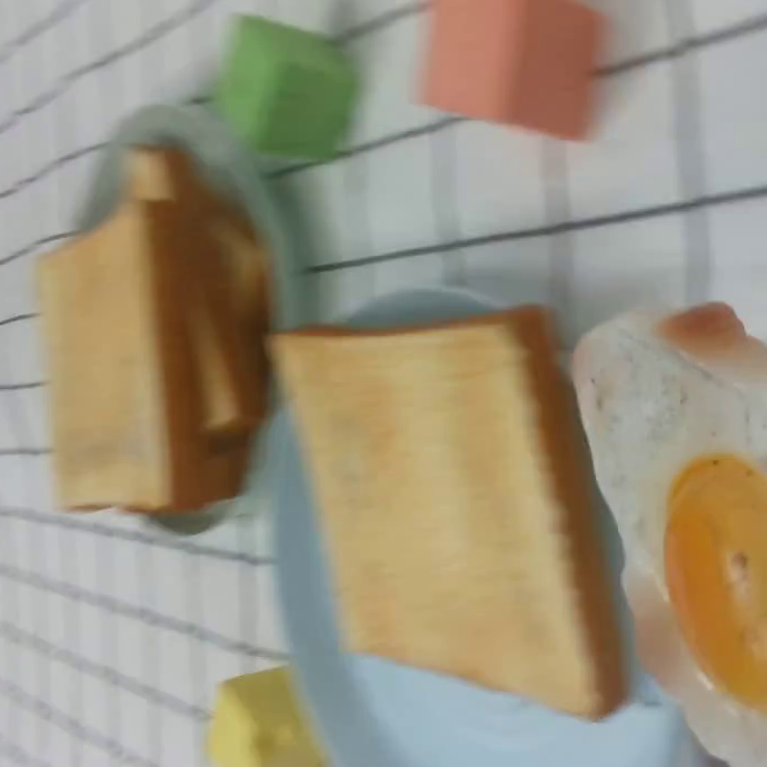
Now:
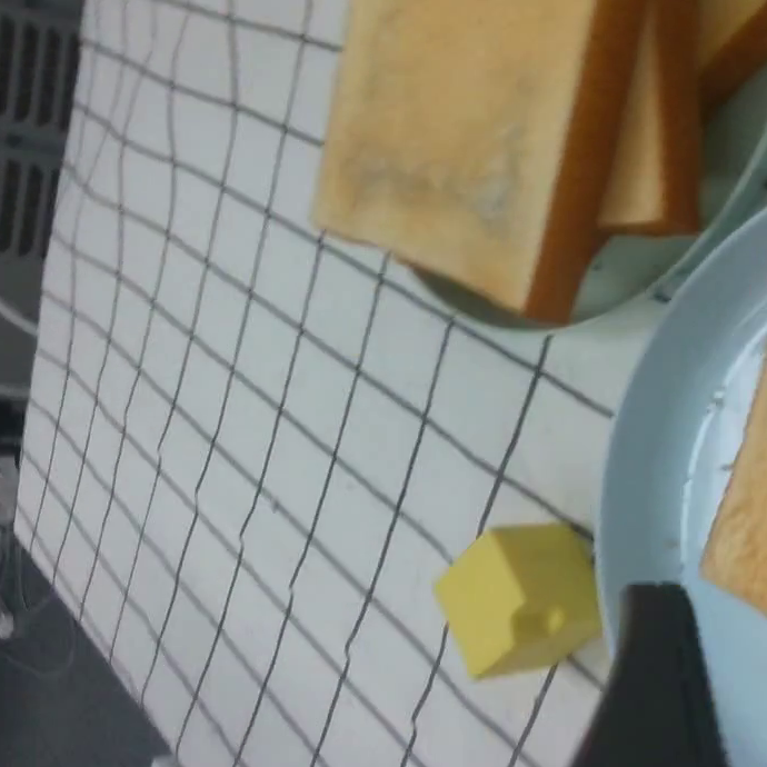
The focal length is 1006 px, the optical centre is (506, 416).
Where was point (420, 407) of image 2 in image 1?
[191, 624]
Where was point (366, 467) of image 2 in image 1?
[175, 690]
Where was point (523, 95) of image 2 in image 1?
[130, 368]
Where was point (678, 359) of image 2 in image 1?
[304, 507]
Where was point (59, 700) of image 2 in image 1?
out of view
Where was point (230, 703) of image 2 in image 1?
out of view
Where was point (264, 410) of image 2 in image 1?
[102, 685]
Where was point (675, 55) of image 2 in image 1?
[219, 310]
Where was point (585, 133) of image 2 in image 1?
[171, 379]
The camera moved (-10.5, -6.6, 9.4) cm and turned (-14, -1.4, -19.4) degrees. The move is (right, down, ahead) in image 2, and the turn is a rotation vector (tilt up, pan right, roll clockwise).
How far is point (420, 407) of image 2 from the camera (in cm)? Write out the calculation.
Same point in image 1: (191, 624)
Lens distortion: small
With the camera's turn undone = (191, 624) rotated by (14, 1.4, 19.4) degrees = (210, 269)
Shift in x = 210 - 420 = -210 px
Pixels from centre = 210 - 506 = -296 px
Depth = (focal length * move right - pixels from centre * move ahead) / shift = (1006 * (-10.5) - (-296) * 9.4) / (-210) = (-10563 - (-2782.4)) / (-210) = -7780.6 / (-210) = 37.1 cm
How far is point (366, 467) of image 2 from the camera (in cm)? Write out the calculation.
Same point in image 1: (175, 690)
Lens distortion: small
With the camera's turn undone = (175, 690) rotated by (14, 1.4, 19.4) degrees = (179, 325)
Shift in x = 179 - 366 = -187 px
Pixels from centre = 179 - 506 = -327 px
Depth = (focal length * move right - pixels from centre * move ahead) / shift = (1006 * (-10.5) - (-327) * 9.4) / (-187) = (-10563 - (-3073.8)) / (-187) = -7489.2 / (-187) = 40.0 cm
